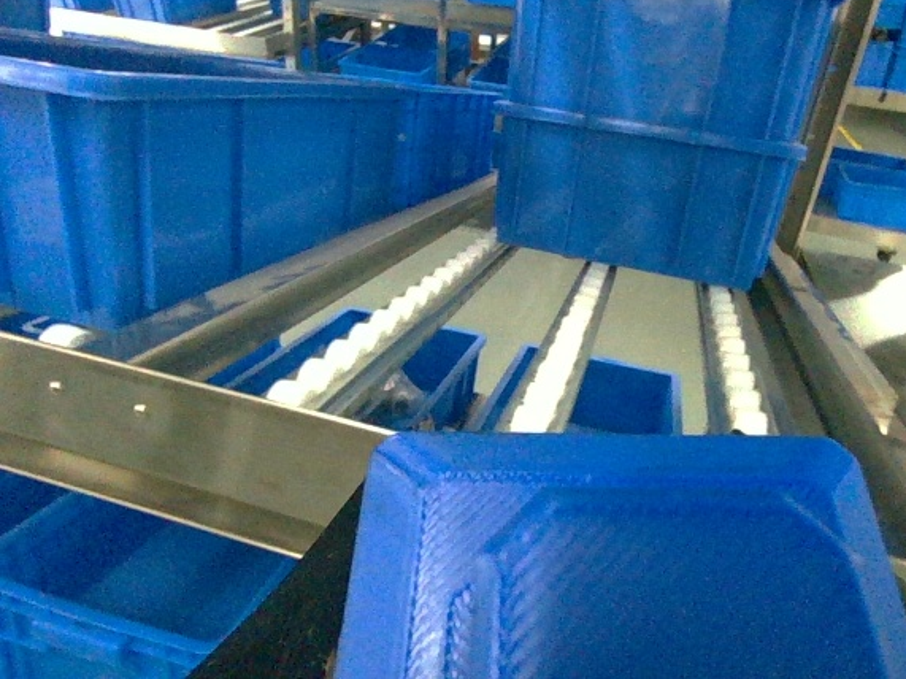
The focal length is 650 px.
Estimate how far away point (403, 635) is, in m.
0.064
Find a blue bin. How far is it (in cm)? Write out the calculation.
Location: (519, 556)
Endpoints: (354, 556), (887, 556)
Apparent size = 887 - 354 = 533 px
Actual size ≈ 5.7 cm
Distance from the camera = focal length × actual size / apparent size = 650 × 5.7 / 533 = 7.0 cm
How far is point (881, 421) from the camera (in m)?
0.420
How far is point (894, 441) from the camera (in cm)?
39.3
